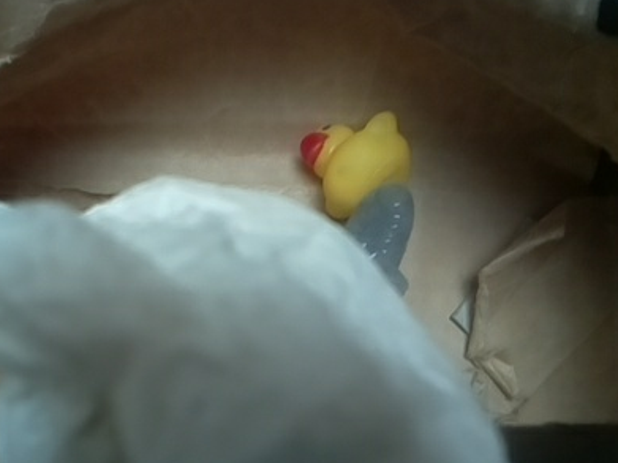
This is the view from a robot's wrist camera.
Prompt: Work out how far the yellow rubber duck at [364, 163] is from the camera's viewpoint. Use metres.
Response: 0.16m

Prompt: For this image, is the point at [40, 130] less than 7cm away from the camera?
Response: No

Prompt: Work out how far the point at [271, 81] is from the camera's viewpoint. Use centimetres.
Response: 18cm

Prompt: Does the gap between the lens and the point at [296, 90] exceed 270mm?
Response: No

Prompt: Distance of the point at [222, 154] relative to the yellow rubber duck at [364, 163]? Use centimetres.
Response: 5cm

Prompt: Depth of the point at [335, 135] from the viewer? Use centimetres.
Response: 17cm

